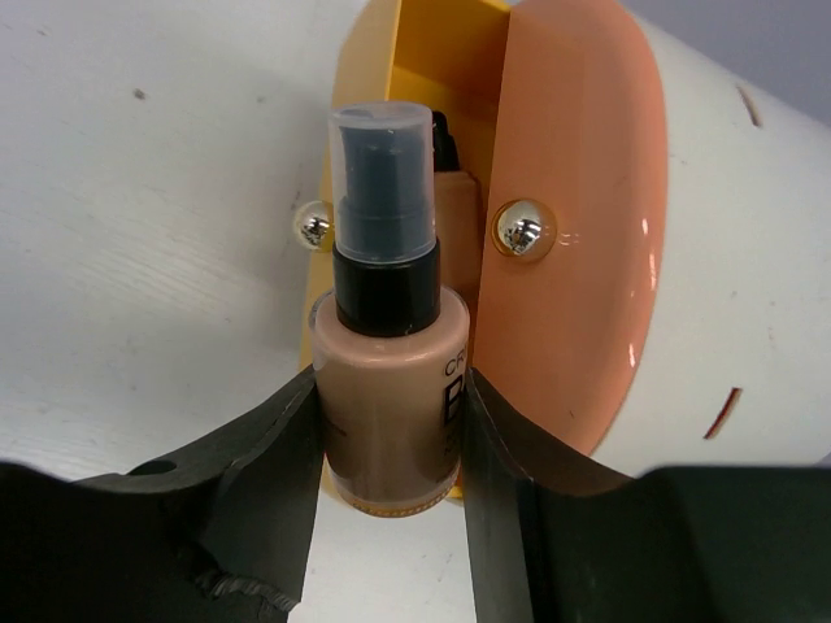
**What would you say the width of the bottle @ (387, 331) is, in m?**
0.036

